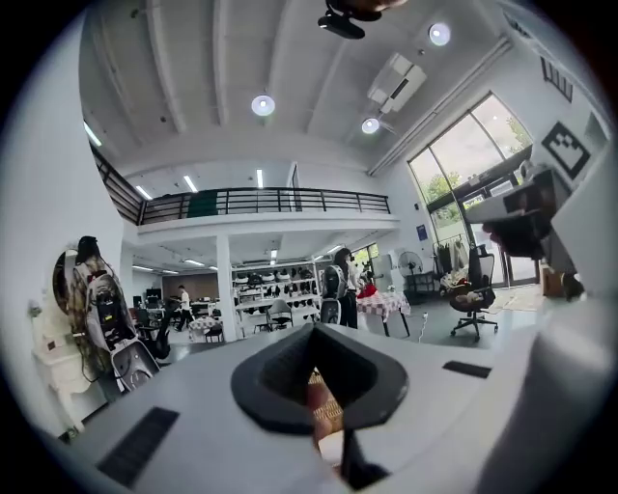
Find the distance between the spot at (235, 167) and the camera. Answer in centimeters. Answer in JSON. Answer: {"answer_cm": 485.0}
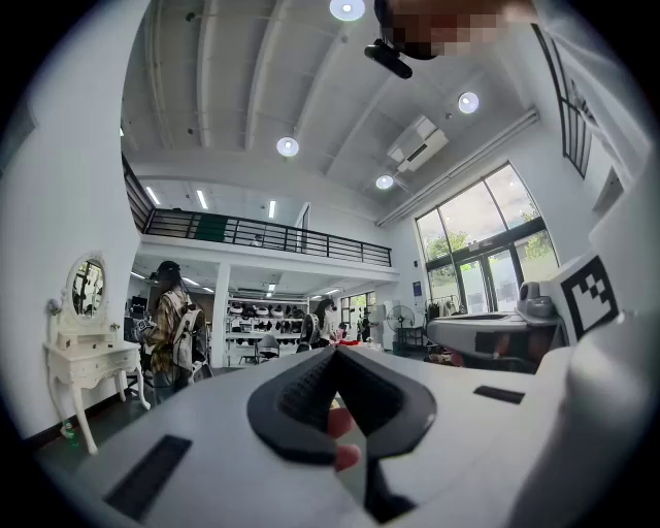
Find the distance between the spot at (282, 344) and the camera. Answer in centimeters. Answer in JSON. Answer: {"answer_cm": 382.1}
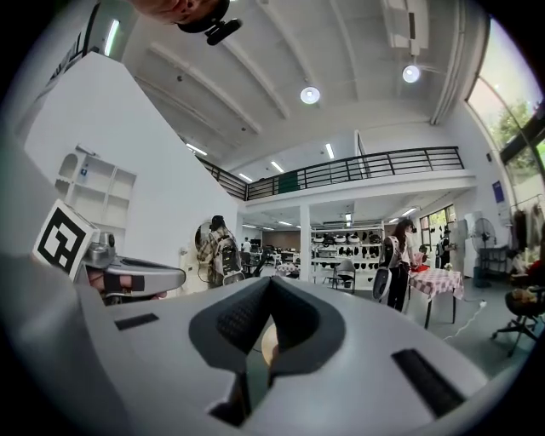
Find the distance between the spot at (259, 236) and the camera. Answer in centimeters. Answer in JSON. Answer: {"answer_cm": 932.9}
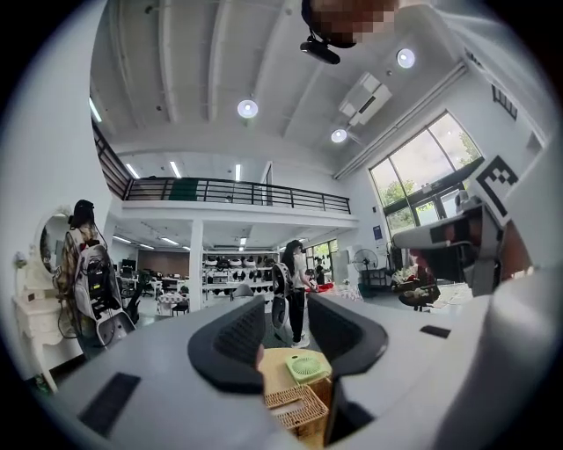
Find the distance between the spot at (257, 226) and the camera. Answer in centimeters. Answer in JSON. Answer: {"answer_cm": 391.3}
